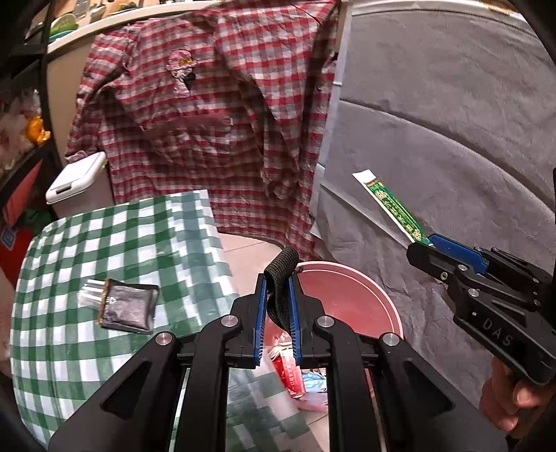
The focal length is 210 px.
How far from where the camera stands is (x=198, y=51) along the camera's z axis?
394mm

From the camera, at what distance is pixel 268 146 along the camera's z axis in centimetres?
48.8

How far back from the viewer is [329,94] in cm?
38.3

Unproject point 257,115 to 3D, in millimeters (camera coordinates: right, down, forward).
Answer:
(-50, -258, 451)

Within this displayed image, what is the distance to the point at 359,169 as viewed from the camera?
363mm

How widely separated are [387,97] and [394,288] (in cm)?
32.9

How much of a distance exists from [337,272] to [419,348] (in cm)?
22.2

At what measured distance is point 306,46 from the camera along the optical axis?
315 mm

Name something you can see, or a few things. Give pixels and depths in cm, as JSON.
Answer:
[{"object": "tube", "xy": [389, 205], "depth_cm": 15.9}, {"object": "dark foil sachet", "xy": [126, 307], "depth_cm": 21.0}, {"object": "green checked tablecloth", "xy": [104, 250], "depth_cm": 28.0}, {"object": "black fabric strap", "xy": [281, 274], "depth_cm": 11.3}]

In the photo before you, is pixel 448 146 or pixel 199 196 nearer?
pixel 448 146

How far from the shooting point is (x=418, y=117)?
0.751 feet

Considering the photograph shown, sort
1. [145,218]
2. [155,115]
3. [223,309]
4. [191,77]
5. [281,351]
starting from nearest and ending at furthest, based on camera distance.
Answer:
1. [223,309]
2. [145,218]
3. [281,351]
4. [191,77]
5. [155,115]

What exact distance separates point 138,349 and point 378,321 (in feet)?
1.233

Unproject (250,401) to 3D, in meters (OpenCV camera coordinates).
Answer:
(-0.029, 0.182, 0.166)

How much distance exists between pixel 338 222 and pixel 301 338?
0.395 meters

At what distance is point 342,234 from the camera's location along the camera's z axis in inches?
17.35

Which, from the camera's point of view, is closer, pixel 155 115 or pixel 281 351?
pixel 281 351

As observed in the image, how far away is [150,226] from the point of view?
0.341 meters
